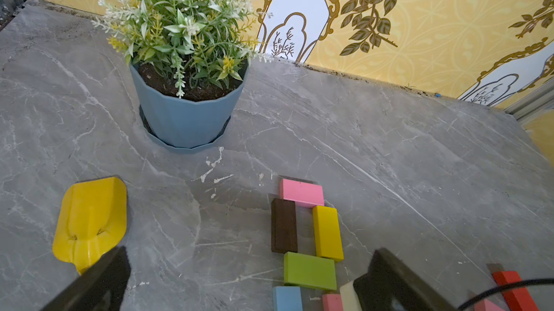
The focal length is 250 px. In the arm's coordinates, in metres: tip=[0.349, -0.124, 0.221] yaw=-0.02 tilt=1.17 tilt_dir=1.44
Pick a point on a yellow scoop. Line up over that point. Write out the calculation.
Yellow scoop: pixel (91, 219)
Where the gripper would land: (192, 309)
Error right in the picture ≈ -0.114 m
Error up in the picture ≈ 0.067 m
Picture right, in the arm's axes = (cos(yaw), sin(yaw)) = (cos(-0.02), sin(-0.02)) = (1.000, -0.020)
Picture up, in the arm's axes = (-sin(yaw), cos(yaw)) = (0.020, 1.000)
Move = error right × picture right + error up × picture up = -0.114 × (1.000, -0.020) + 0.067 × (0.020, 1.000) = (-0.113, 0.069) m
Target = tip + move = (0.349, -0.124) + (-0.113, 0.069) = (0.236, -0.055) m
Length of the move = √((-0.113)² + 0.069²) = 0.132 m
Already lined up (within 0.02 m)? 0.132 ≥ 0.02, so no
